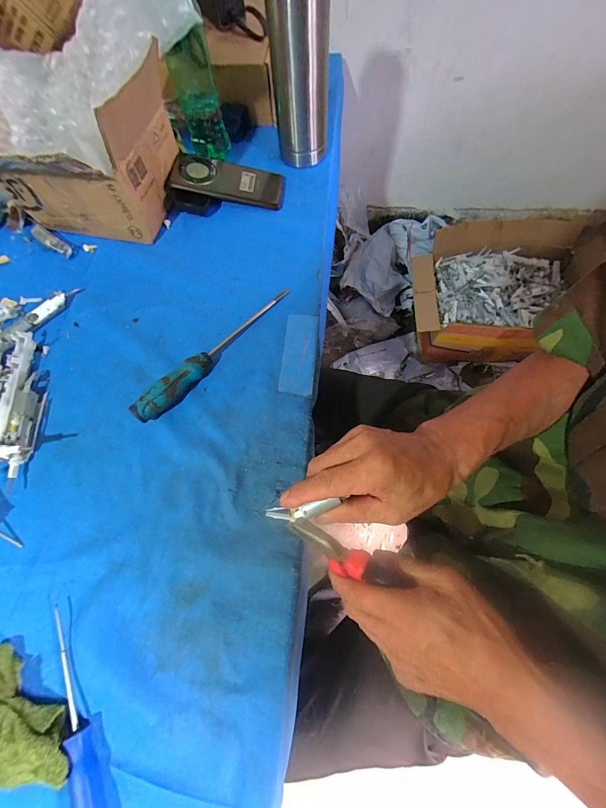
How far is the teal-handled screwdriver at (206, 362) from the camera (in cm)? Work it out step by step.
Edge pixels: (129, 410), (287, 294)
Real span parallel to the image plane ≈ 24.2 cm
Span in pixels = √((287 - 129)² + (410 - 294)²) = 196 px
Focal length ≈ 320 px
Distance = focal length · real span / span in pixels = 320 · 24.2 / 196 = 39.5 cm
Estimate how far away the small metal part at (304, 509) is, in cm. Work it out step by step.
Edge pixels: (266, 515), (341, 503)
Real span parallel to the image plane ≈ 6.4 cm
Span in pixels = √((341 - 266)² + (515 - 503)²) = 76 px
Distance = focal length · real span / span in pixels = 320 · 6.4 / 76 = 26.9 cm
